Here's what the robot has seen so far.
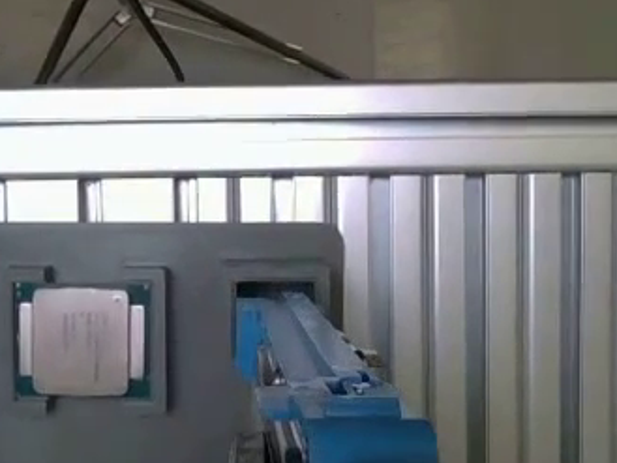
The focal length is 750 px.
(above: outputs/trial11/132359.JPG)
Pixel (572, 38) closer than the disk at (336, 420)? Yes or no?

No.

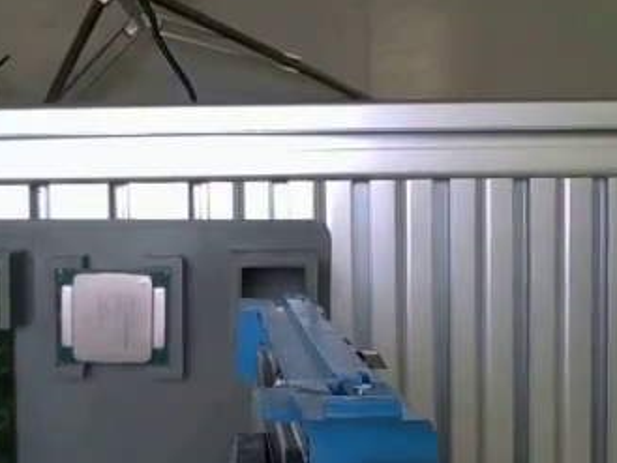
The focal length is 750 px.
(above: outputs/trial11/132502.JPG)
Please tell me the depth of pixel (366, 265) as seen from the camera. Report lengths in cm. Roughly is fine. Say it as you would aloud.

Thirty-seven centimetres.

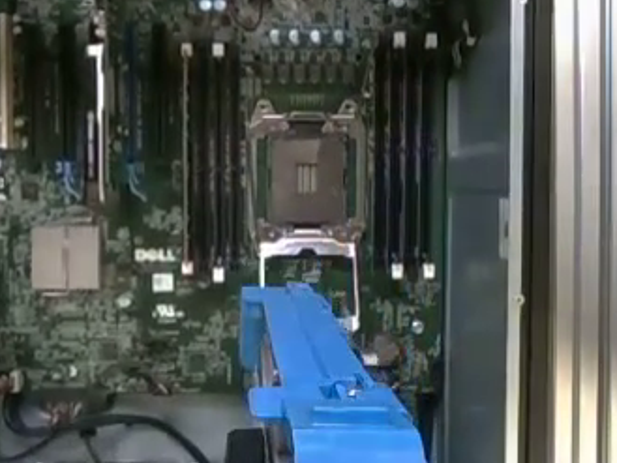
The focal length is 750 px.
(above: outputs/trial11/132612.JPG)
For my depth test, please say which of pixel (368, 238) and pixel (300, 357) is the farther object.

Pixel (368, 238).

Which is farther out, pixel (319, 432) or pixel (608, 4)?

Pixel (608, 4).

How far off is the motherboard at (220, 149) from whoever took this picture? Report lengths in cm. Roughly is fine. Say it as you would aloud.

Forty-nine centimetres.

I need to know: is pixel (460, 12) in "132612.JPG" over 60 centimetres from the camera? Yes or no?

No.

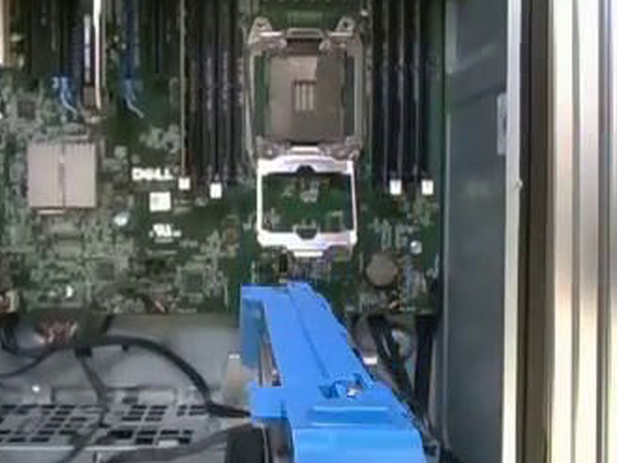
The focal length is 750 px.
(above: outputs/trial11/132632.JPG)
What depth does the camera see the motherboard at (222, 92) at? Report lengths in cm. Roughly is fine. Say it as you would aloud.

Forty-eight centimetres.

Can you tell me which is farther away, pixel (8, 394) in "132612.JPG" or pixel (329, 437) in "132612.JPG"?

Pixel (8, 394) in "132612.JPG".

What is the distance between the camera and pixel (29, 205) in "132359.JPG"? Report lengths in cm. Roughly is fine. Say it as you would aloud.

Thirty centimetres.

